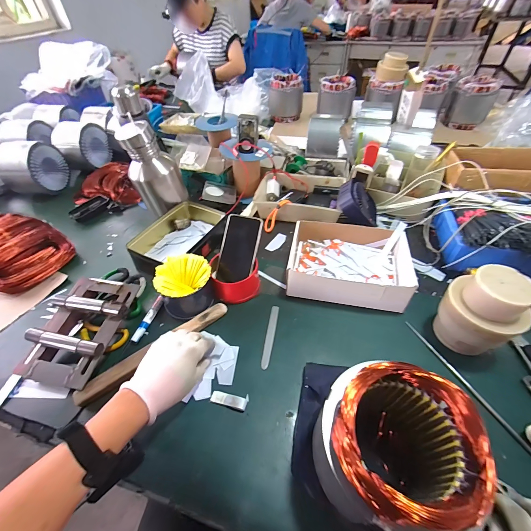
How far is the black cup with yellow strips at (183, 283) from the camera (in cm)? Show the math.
Opposite edges: (185, 253), (185, 321)
True size across the view ~ 13.5 cm
Size in pixels = 321 - 253 = 68 px
Focal length ~ 270 px
Depth = focal length * true size / size in pixels = 270 * 13.5 / 68 = 53.6 cm
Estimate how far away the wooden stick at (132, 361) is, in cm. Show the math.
Opposite edges: (74, 403), (226, 305)
True size across the view ~ 32.9 cm
Size in pixels = sqrt((226 - 74)**2 + (403 - 305)**2) = 181 px
Depth = focal length * true size / size in pixels = 270 * 32.9 / 181 = 49.1 cm
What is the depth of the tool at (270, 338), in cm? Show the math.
Opposite edges: (276, 306), (263, 370)
True size across the view ~ 12.5 cm
Size in pixels = sqrt((276 - 263)**2 + (370 - 306)**2) = 65 px
Depth = focal length * true size / size in pixels = 270 * 12.5 / 65 = 51.9 cm
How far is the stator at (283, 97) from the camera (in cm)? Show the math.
Opposite edges: (285, 73), (285, 122)
True size across the view ~ 23.5 cm
Size in pixels = 122 - 73 = 49 px
Depth = focal length * true size / size in pixels = 270 * 23.5 / 49 = 129.5 cm
